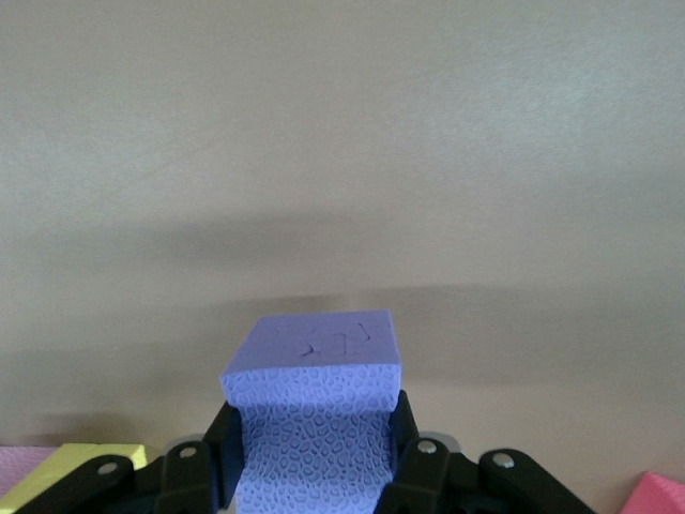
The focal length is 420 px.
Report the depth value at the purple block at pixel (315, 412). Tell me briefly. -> In camera coordinates, the purple block at pixel (315, 412) has a depth of 13.9 centimeters.
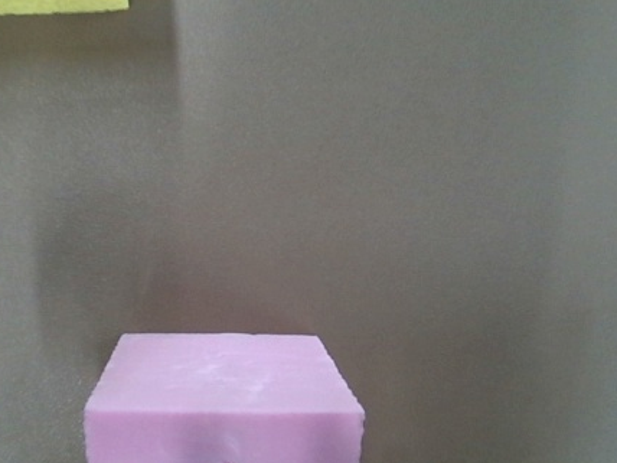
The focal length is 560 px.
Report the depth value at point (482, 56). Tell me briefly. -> In camera coordinates, point (482, 56) has a depth of 18.0 centimeters.
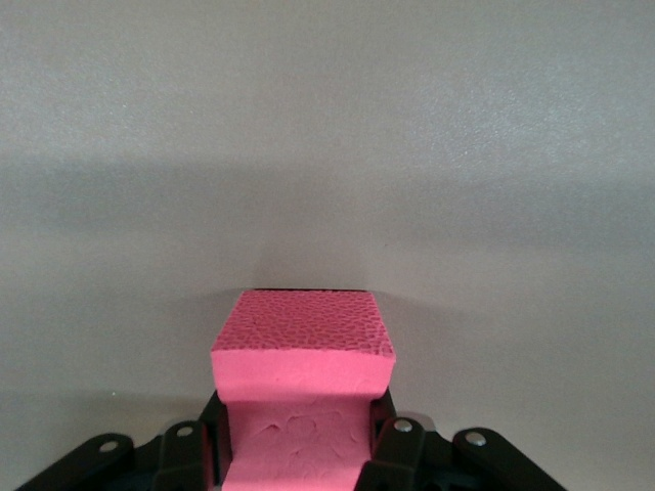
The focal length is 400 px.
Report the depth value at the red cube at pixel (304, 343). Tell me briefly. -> In camera coordinates, the red cube at pixel (304, 343) has a depth of 12.7 centimeters.
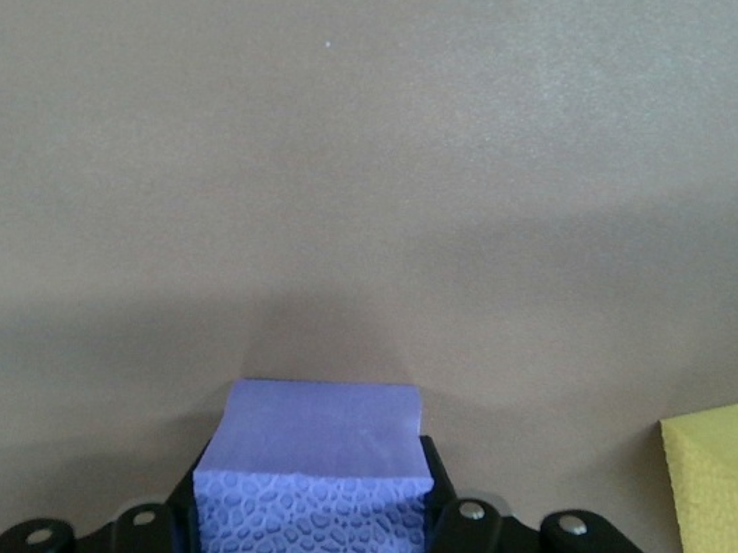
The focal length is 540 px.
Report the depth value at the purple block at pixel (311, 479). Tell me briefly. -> In camera coordinates, the purple block at pixel (311, 479) has a depth of 12.4 centimeters.
